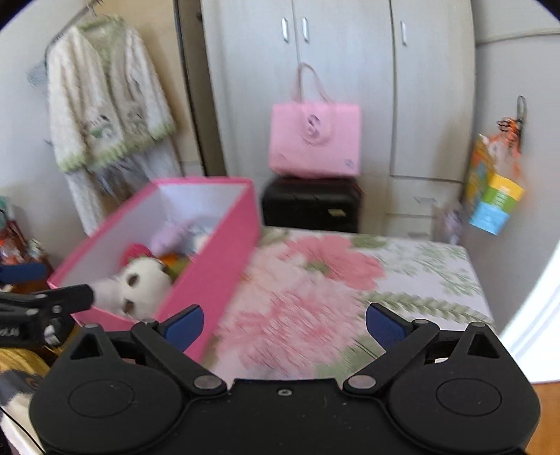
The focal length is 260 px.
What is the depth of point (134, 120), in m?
0.87
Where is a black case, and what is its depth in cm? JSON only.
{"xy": [329, 204], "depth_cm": 86.5}
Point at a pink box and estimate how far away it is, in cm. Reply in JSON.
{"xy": [209, 281], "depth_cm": 29.2}
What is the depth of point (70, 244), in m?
1.19
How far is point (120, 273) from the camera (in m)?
0.38
